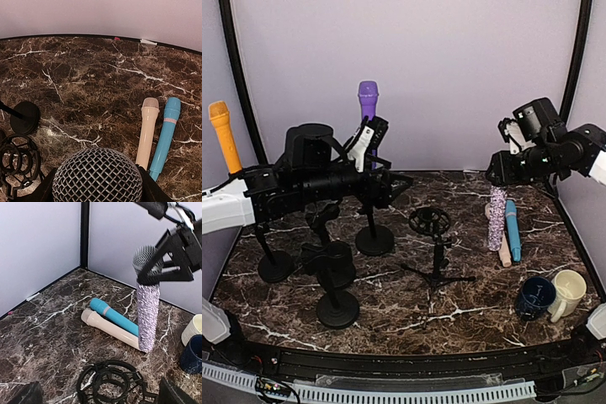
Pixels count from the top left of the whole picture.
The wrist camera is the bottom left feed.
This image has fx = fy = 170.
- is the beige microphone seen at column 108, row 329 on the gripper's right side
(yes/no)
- Yes
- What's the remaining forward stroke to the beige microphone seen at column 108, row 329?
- ~365 mm
